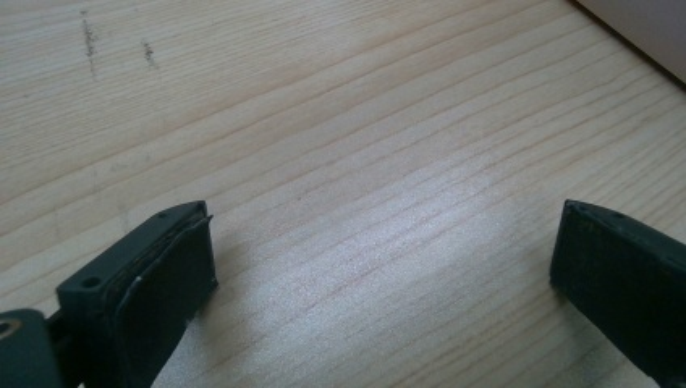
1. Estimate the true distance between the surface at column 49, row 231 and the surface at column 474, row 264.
The segment joining the surface at column 49, row 231 and the surface at column 474, row 264 has a length of 13.2cm.
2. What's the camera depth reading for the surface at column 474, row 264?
Along the camera's viewing axis, the surface at column 474, row 264 is 10.4cm out.
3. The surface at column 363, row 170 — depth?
The image puts the surface at column 363, row 170 at a depth of 11.8cm.
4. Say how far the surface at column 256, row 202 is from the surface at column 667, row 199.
The vector from the surface at column 256, row 202 to the surface at column 667, row 199 has a length of 13.1cm.
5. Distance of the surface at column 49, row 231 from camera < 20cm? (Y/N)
Y
